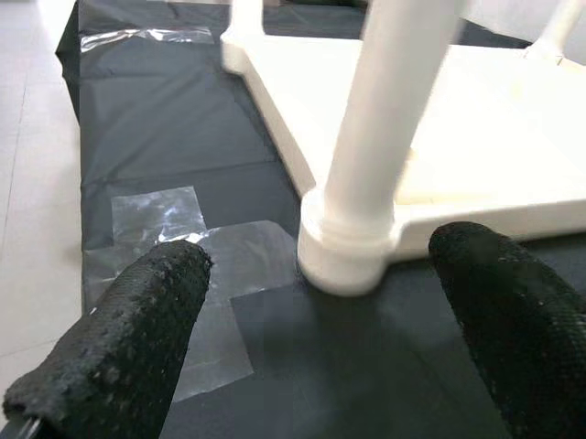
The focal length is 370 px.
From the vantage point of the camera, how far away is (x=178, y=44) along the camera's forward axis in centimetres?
45.4

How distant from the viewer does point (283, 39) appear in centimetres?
39.7

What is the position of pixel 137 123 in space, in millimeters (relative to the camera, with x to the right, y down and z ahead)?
(-132, -79, 315)

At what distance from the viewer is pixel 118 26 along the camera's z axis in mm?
487

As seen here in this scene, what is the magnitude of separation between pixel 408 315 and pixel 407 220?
0.05m

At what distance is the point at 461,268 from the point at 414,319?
113 mm

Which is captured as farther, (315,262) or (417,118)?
(315,262)

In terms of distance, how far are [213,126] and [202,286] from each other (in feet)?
0.81

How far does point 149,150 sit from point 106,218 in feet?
0.25

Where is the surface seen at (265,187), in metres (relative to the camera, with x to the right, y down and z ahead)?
(-0.020, -0.020, 0.262)

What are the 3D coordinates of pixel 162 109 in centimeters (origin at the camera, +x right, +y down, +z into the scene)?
(-11.8, -9.6, 33.3)

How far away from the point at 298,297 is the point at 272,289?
0.049ft

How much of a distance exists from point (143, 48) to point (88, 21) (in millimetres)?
127

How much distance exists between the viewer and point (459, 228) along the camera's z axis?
9.6cm

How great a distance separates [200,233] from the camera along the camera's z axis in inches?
8.92

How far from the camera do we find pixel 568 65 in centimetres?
46.2

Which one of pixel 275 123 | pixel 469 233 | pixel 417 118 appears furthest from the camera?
pixel 275 123

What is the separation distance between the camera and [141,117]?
322 millimetres

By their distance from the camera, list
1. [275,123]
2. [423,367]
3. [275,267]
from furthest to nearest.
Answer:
[275,123], [275,267], [423,367]

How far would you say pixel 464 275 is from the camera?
0.09 meters

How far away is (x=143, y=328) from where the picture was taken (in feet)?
0.21

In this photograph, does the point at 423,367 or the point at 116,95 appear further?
the point at 116,95

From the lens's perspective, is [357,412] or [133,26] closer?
[357,412]
